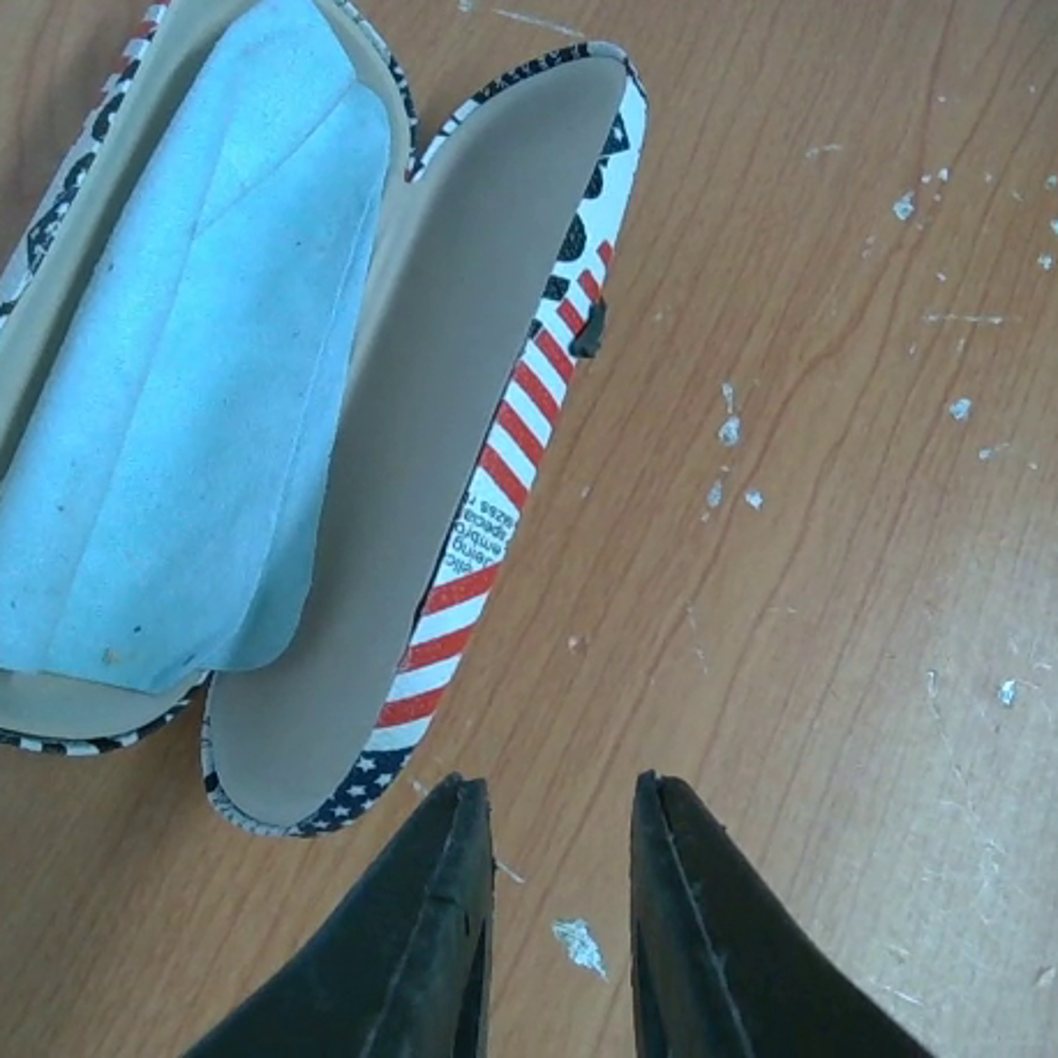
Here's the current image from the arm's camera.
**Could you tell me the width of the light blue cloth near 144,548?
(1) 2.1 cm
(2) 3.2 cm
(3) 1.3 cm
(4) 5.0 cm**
4

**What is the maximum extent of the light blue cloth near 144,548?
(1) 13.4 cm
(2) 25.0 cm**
1

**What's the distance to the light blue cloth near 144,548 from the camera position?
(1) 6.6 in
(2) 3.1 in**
1

